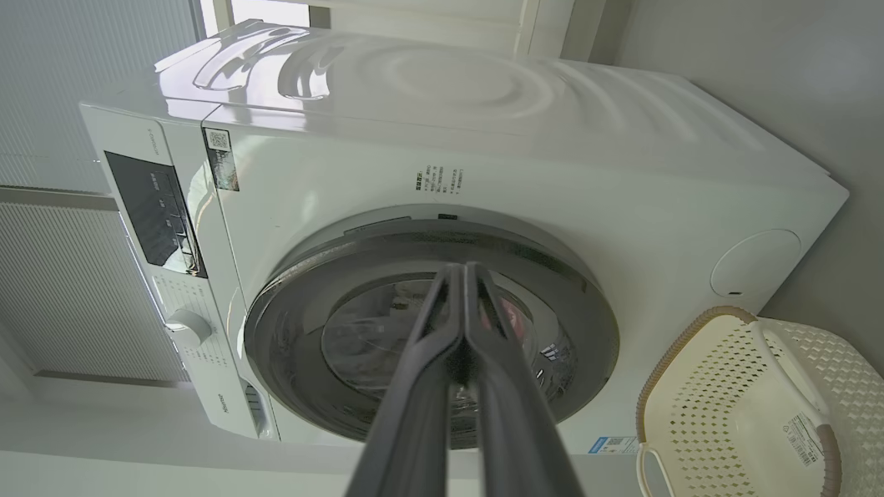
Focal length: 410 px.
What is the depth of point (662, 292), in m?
0.499
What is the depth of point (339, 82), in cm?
51.9
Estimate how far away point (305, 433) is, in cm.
67.8
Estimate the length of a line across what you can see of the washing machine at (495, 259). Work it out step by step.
Real size ≈ 79.9 cm
Edge pixels: (122, 213), (772, 294)
Size in pixels = √((772 - 122)² + (294 - 213)²) = 655 px
